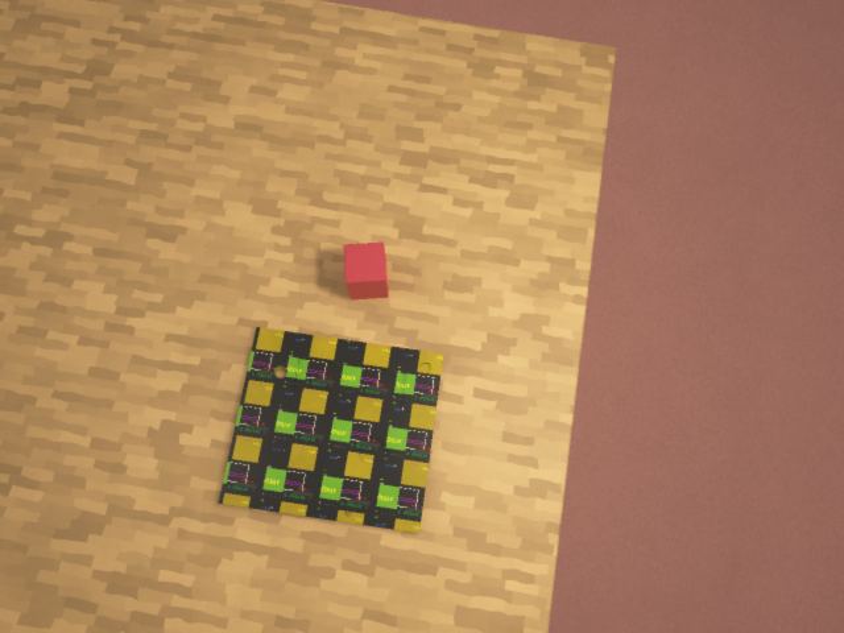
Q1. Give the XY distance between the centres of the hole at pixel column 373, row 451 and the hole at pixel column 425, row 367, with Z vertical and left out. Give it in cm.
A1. 9.9 centimeters.

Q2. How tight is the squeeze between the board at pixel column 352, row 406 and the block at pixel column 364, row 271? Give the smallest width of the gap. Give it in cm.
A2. 4.5 centimeters.

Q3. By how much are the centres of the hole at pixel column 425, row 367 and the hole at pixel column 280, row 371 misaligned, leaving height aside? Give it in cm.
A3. 14.8 centimeters.

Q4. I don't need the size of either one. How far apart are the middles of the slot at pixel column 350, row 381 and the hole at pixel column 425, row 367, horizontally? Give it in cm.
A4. 7.8 centimeters.

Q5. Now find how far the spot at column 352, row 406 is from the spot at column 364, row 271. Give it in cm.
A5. 13.7 centimeters.

